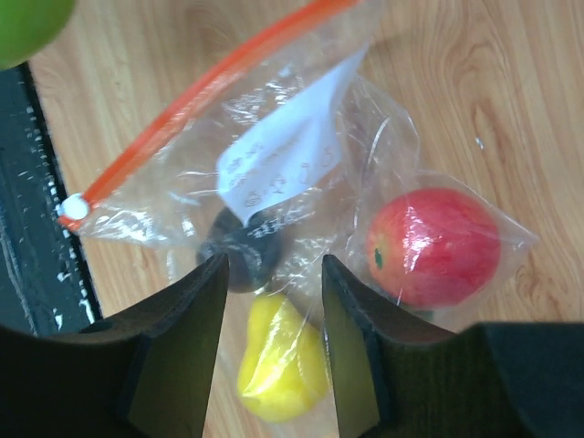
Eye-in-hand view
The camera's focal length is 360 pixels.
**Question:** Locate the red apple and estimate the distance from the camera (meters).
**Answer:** 433,246, 0.204 m

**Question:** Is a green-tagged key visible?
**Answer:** nope

